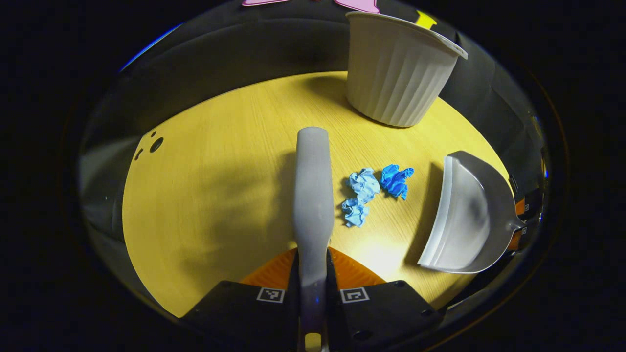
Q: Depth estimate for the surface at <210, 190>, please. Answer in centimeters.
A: I'd estimate 18.8 cm.
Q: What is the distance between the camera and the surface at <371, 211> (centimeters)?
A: 18.0 cm from the camera.
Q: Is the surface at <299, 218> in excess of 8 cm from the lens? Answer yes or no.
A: Yes.
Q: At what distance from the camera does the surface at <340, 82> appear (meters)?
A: 0.334 m or so.
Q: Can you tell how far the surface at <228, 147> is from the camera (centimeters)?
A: I'd say 22.4 cm.
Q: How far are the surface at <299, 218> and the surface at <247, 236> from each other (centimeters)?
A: My estimate is 8.6 cm.
